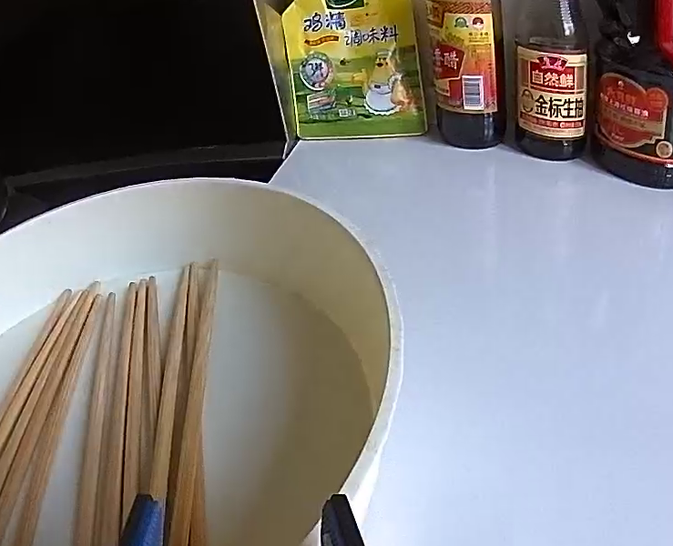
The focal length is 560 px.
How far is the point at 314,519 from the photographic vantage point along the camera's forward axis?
191 mm

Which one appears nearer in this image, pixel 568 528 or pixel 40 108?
pixel 568 528

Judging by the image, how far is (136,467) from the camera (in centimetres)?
21.4

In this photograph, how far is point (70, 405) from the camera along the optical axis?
9.98 inches

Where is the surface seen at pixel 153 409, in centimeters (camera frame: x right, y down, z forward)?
(-8.3, 6.2, 24.0)

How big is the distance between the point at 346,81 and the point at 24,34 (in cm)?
34.3

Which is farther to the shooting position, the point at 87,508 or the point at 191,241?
the point at 191,241

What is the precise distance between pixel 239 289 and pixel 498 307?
5.84 inches

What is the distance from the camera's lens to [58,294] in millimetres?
330

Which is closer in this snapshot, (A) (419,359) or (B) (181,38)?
(A) (419,359)

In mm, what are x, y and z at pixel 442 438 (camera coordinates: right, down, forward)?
(50, 74, 246)

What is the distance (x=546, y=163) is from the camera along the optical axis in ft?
1.52

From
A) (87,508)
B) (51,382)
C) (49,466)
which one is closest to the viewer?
(87,508)

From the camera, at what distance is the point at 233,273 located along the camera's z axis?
0.32m

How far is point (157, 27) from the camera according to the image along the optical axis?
0.47 metres

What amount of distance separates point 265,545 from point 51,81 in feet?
1.79

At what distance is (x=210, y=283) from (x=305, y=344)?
7.7cm

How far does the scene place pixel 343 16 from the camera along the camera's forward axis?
19.78 inches

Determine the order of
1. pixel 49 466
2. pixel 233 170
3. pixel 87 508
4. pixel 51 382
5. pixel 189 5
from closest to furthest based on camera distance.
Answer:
pixel 87 508
pixel 49 466
pixel 51 382
pixel 189 5
pixel 233 170

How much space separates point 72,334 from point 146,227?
78 millimetres

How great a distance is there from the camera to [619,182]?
430mm

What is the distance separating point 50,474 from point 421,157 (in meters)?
0.39

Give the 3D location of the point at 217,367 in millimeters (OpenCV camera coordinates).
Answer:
(-57, 45, 263)
